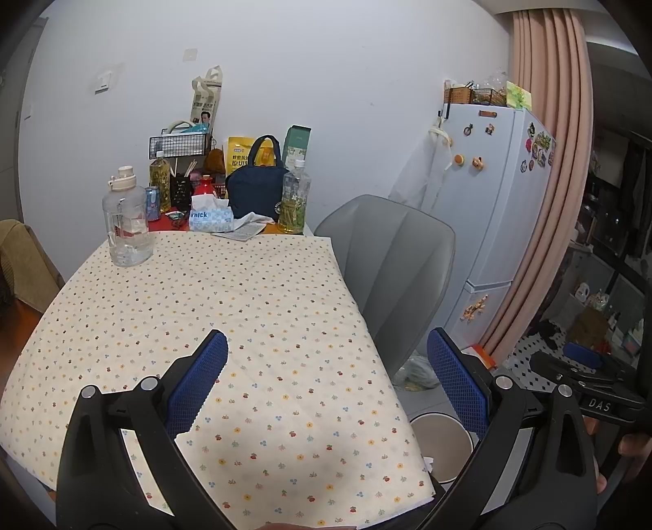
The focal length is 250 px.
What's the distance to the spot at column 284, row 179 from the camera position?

73.3 cm

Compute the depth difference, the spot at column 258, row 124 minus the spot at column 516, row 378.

-23.1 cm

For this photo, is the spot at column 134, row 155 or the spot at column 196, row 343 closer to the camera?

The spot at column 196, row 343

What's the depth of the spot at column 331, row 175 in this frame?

116.9 cm

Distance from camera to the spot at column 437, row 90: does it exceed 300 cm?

No

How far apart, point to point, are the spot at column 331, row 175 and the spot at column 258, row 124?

42.7 cm

